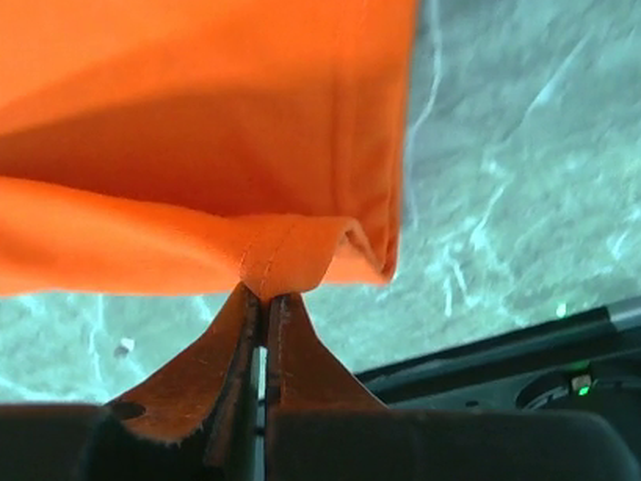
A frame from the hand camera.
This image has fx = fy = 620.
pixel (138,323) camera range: 0.27 meters
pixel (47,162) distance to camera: 0.19 meters
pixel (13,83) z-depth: 0.17 meters
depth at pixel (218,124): 0.18 meters
